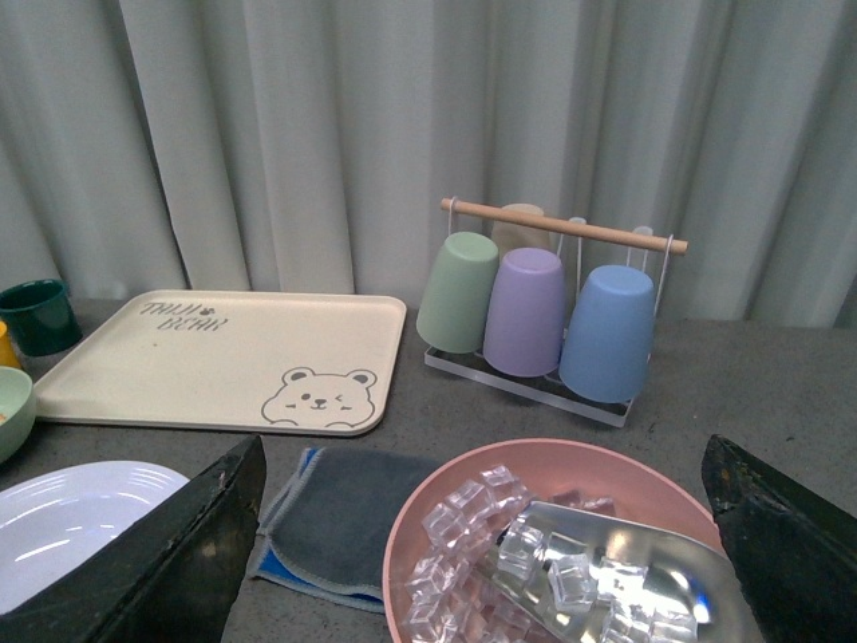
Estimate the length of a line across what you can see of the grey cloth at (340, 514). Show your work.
True span ≈ 12.8 cm
Edges: (310, 594), (366, 449)
Span in pixels = sqrt((366 - 310)^2 + (594 - 449)^2) = 155 px
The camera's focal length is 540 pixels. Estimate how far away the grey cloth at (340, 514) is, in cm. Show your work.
Distance from the camera = focal length * true span / span in pixels = 540 * 12.8 / 155 = 44.6 cm
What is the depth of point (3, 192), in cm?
68.2
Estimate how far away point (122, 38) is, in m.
0.592
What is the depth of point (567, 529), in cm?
32.3
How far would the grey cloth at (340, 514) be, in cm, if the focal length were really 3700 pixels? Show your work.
Distance from the camera = focal length * true span / span in pixels = 3700 * 12.8 / 155 = 305.5 cm
